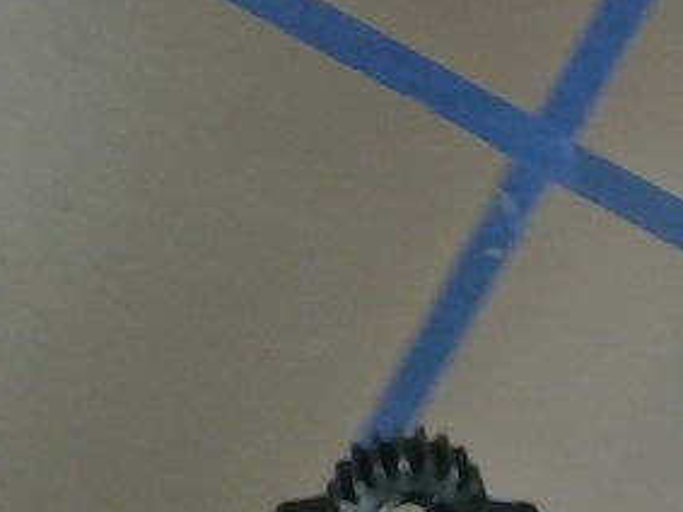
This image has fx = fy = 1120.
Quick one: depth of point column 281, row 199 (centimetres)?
25.4cm.
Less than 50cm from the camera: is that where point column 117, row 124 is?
Yes.
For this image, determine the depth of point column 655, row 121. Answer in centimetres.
24.6cm.
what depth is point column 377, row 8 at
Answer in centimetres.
24.3cm.
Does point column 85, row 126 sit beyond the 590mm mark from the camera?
No.
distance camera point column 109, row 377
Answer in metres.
0.266m.
